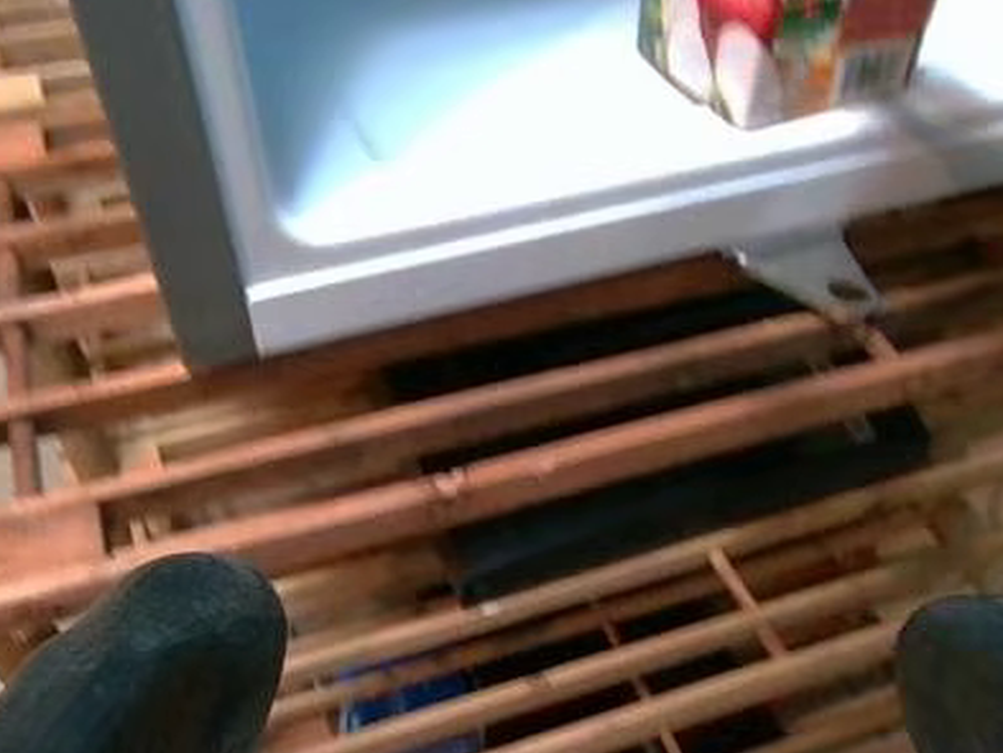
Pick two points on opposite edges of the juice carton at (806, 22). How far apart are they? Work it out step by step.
True size ≈ 9.5 cm
Edges: (639, 22), (927, 22)
Size in pixels = 927 - 639 = 288 px
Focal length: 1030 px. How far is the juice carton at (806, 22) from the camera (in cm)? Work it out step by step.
Distance = focal length × true size / size in pixels = 1030 × 9.5 / 288 = 34.0 cm
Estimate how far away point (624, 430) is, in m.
0.30
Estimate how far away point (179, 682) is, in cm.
7.9
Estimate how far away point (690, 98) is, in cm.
34.6
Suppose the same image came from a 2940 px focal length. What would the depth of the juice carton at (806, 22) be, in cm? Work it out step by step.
Distance = focal length × true size / size in pixels = 2940 × 9.5 / 288 = 97.0 cm
